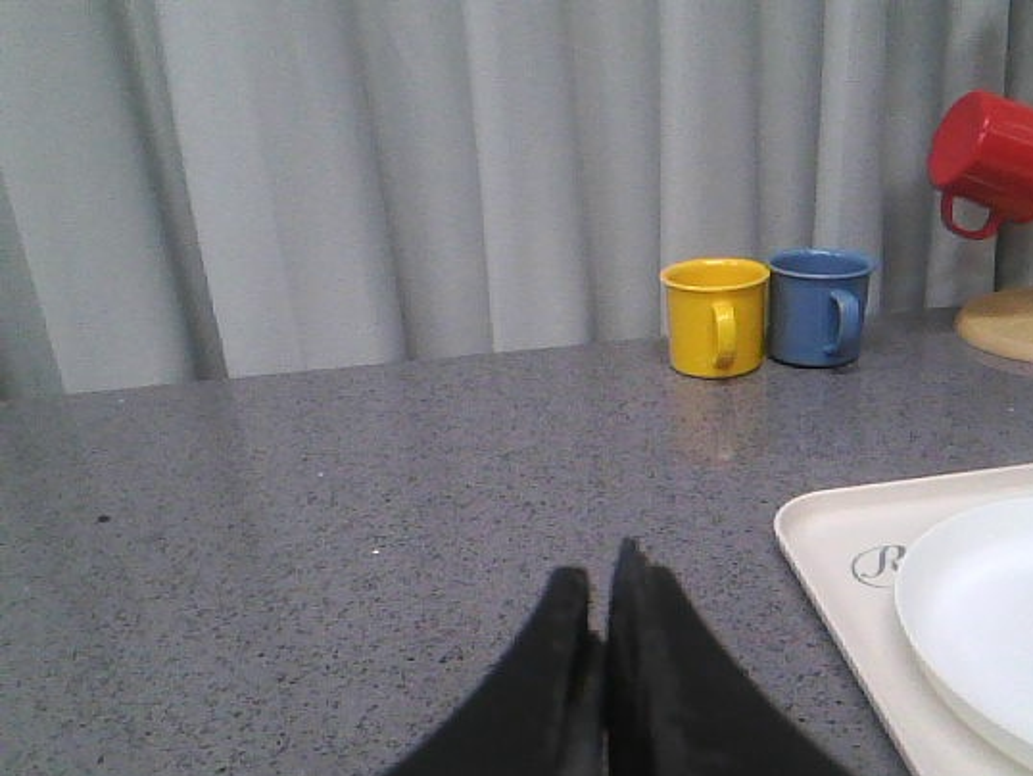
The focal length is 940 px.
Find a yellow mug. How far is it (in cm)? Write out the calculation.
Pixel: (715, 296)
Edge pixels: (669, 317), (765, 317)
Span in pixels = 765 − 669 = 96 px
True span ≈ 6.6 cm
Distance = focal length × true span / span in pixels = 940 × 6.6 / 96 = 64.6 cm
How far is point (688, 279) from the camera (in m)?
0.690
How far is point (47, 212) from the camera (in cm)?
64.3
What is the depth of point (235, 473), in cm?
56.1
